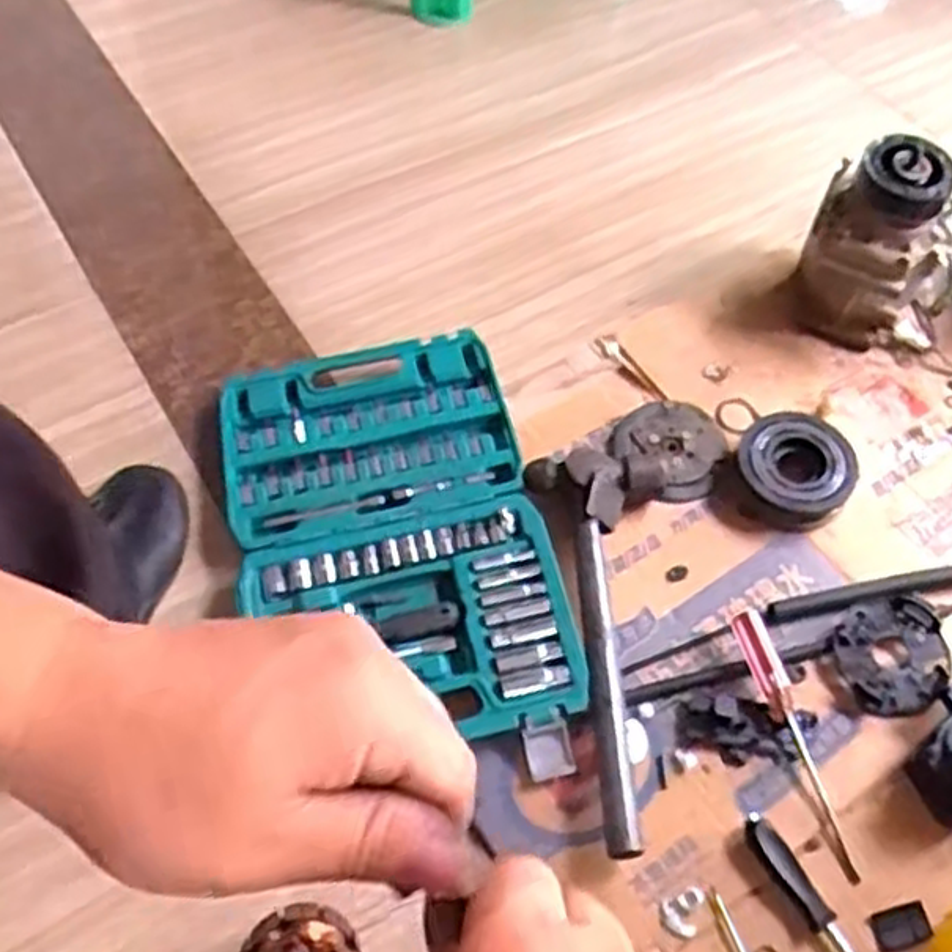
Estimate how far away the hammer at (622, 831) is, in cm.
77.7
